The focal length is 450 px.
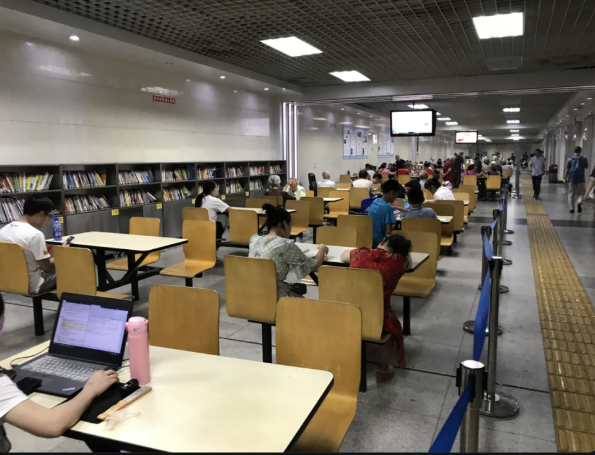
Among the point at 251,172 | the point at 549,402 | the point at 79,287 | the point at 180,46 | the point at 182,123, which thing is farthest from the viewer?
the point at 251,172

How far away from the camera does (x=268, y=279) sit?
3080 mm

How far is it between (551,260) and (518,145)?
153ft

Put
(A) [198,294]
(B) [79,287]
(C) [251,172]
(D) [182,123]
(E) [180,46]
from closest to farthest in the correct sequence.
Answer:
(A) [198,294], (B) [79,287], (E) [180,46], (D) [182,123], (C) [251,172]

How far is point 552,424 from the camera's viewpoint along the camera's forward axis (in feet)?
8.70

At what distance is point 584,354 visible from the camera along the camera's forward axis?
138 inches

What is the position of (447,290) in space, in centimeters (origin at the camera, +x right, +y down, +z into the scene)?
(173, 72, 523)

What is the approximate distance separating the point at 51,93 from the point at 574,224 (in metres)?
9.84

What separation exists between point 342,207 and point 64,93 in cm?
491

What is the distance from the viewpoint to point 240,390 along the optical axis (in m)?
1.68

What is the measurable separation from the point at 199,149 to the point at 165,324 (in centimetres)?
723

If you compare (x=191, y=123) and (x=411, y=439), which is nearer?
(x=411, y=439)

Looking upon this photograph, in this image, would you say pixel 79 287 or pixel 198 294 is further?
pixel 79 287

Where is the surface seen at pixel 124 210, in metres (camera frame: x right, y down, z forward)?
(-2.79, -0.27, 7.32)

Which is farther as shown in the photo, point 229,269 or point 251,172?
point 251,172

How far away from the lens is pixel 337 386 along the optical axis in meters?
2.15

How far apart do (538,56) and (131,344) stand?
8.91 meters

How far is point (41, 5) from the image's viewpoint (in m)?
5.14

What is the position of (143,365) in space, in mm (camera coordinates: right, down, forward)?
(-586, 525, 1729)

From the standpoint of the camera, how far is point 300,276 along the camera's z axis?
10.5 feet

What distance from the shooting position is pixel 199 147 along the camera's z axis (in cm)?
924

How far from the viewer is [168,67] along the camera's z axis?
26.5ft

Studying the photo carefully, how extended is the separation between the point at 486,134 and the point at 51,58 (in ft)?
104
